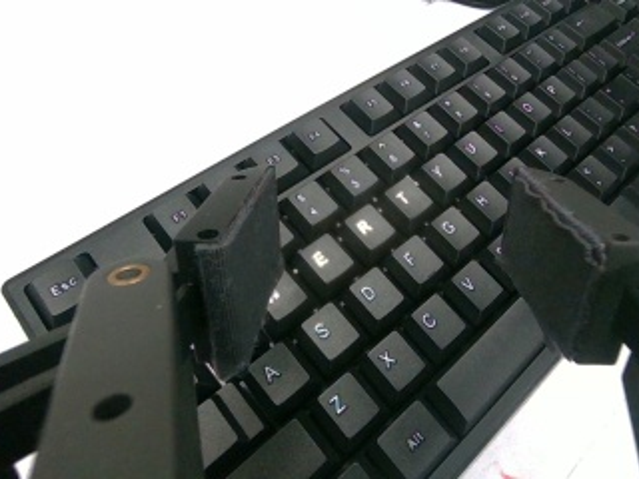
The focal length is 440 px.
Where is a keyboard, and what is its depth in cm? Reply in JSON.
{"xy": [614, 94], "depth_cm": 19.5}
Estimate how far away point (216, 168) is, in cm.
15.2
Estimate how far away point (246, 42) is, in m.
0.21
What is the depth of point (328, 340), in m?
0.13
